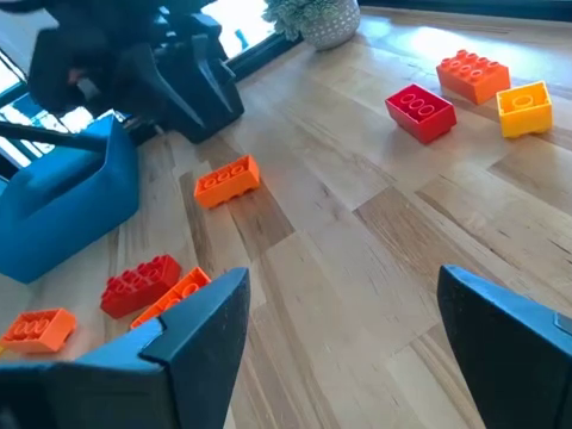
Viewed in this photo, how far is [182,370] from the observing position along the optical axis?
0.211ft

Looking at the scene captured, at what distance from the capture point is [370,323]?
0.730 ft

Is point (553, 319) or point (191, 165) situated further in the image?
point (191, 165)

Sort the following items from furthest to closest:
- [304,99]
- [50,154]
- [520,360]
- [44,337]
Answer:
[50,154] → [304,99] → [44,337] → [520,360]

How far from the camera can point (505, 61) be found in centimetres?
34.6

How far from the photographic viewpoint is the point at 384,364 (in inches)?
7.93

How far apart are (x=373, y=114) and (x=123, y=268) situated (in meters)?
0.297

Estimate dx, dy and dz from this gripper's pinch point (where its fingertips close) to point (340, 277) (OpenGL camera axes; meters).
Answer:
(0.019, -0.023, -0.149)

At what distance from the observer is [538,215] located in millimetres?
219

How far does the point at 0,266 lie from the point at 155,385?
0.502m

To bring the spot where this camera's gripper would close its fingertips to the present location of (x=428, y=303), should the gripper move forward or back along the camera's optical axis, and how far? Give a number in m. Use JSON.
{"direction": "forward", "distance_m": 0.106}

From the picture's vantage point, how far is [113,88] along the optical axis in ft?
0.986

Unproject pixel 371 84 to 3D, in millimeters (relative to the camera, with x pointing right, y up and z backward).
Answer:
(99, 151, -439)

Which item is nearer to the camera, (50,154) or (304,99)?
(304,99)

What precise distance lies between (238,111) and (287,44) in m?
0.216

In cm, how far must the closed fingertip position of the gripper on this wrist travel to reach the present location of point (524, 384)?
5.0

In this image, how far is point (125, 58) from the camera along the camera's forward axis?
290mm

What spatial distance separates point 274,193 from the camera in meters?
0.368

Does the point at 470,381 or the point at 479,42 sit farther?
the point at 479,42

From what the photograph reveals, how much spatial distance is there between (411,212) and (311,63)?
0.385 meters

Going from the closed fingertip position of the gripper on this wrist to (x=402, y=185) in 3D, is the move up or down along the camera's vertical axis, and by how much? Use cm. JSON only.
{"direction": "up", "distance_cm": 4.1}

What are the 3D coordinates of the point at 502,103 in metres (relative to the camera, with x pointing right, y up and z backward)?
(0.156, 0.080, -0.267)

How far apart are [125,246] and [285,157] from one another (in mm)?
199

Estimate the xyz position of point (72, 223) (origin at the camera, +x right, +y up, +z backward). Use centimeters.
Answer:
(-24.3, -1.0, -45.4)

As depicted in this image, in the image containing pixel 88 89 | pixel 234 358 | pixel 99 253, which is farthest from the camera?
pixel 99 253

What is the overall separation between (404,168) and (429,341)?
15.1 centimetres

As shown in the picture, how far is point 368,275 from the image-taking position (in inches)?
9.75
